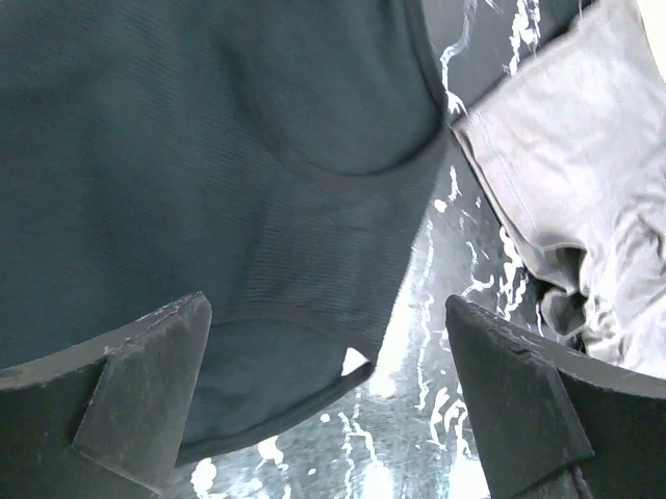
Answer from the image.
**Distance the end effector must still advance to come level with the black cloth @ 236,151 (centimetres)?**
7.1 cm

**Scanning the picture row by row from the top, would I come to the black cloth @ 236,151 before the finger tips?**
yes

